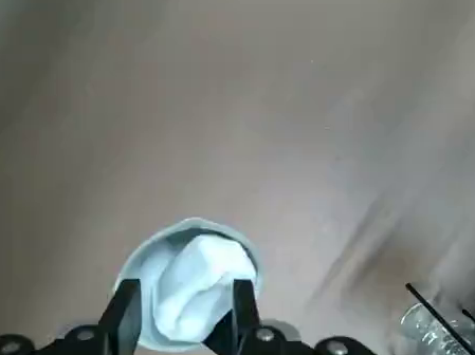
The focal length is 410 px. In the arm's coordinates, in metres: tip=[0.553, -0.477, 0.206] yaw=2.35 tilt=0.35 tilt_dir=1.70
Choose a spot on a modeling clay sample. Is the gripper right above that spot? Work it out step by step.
Modeling clay sample: pixel (190, 287)
Spot straight below the gripper: (188, 302)
Gap right in the picture ≈ 0.001 m
Gap up in the picture ≈ 0.007 m
Picture right, in the arm's axes = (cos(yaw), sin(yaw)) = (cos(2.35), sin(2.35)) = (-0.703, 0.711)
Picture up, in the arm's axes = (-sin(yaw), cos(yaw)) = (-0.711, -0.703)
Move = gap right * picture right + gap up * picture up = 0.001 * (-0.703, 0.711) + 0.007 * (-0.711, -0.703) = (-0.006, -0.004) m
Goal = tip + move = (0.553, -0.477) + (-0.006, -0.004) = (0.547, -0.481) m
Distance to move = sqrt((-0.006)^2 + (-0.004)^2) = 0.007 m
Lined up (within 0.02 m)? 0.007 < 0.02, so yes
